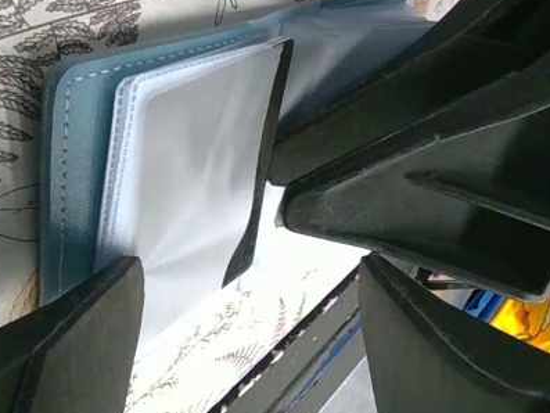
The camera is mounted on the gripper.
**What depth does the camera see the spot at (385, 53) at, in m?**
It's roughly 0.192 m from the lens.

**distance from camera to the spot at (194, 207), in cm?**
Roughly 15.7 cm.

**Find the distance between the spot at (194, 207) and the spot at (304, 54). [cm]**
Straight line: 5.2 cm.

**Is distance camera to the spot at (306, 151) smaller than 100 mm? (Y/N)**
N

